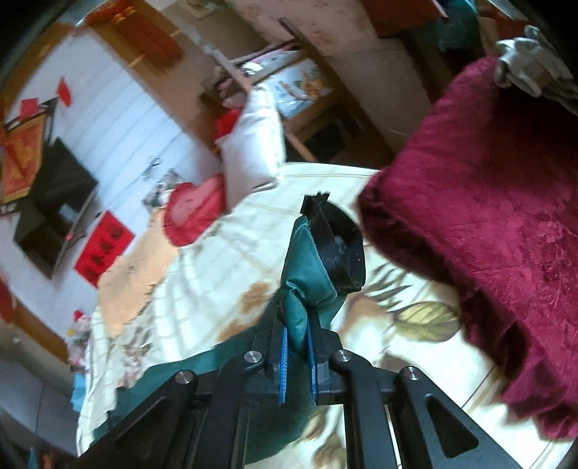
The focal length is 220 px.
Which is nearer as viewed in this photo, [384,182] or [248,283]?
[384,182]

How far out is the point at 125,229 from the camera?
1015 millimetres

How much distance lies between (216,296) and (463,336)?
0.37 meters

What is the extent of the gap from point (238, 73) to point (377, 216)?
28.99 inches

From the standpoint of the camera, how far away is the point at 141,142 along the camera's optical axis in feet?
2.84

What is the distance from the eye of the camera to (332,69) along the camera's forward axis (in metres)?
0.65

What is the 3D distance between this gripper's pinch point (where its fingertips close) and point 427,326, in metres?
0.12

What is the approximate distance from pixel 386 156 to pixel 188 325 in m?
0.98

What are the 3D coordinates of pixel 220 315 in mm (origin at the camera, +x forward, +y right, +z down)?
(338, -113, 95)

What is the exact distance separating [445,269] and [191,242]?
2.841 feet

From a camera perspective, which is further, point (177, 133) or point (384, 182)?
point (177, 133)

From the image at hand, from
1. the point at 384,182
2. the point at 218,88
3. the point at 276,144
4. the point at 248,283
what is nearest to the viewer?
the point at 384,182

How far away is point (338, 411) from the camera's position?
154mm

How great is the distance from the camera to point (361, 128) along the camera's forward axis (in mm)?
836

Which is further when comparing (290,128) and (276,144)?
(290,128)

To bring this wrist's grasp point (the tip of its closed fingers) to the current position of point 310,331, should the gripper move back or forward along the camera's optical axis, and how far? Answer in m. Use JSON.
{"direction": "back", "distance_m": 0.037}

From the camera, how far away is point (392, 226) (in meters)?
0.24

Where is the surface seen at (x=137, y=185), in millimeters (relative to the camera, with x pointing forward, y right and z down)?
(953, -829, -384)

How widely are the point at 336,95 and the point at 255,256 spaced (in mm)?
793

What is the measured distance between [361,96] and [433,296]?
0.90m

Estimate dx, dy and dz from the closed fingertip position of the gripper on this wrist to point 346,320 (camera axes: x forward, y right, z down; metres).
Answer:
(0.082, 0.054, 0.027)

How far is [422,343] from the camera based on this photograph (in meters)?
0.15

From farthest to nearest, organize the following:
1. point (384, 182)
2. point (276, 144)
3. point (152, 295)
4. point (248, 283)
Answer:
point (152, 295) → point (276, 144) → point (248, 283) → point (384, 182)

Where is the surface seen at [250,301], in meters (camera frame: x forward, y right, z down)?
(0.319, -0.060, 0.066)

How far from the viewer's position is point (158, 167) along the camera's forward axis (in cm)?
96.7

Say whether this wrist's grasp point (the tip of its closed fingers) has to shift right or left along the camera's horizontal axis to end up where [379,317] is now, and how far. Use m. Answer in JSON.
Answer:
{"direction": "right", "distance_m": 0.081}

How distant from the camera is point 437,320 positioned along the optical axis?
0.506ft
